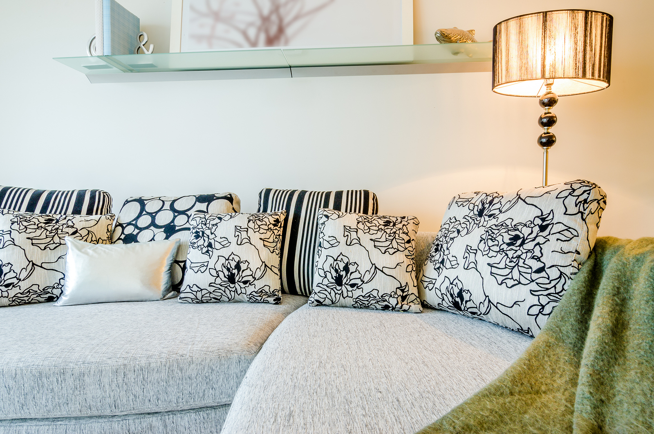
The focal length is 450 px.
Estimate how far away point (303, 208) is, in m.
1.876
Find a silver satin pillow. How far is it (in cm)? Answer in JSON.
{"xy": [117, 272], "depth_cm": 166.4}
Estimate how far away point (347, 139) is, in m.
2.206
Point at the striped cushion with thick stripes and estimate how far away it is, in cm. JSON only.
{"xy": [308, 227], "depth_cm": 183.8}
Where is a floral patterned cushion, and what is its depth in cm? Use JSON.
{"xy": [511, 253], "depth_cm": 134.3}
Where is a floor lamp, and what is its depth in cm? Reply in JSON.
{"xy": [551, 60], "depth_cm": 164.0}
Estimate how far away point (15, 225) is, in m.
1.709
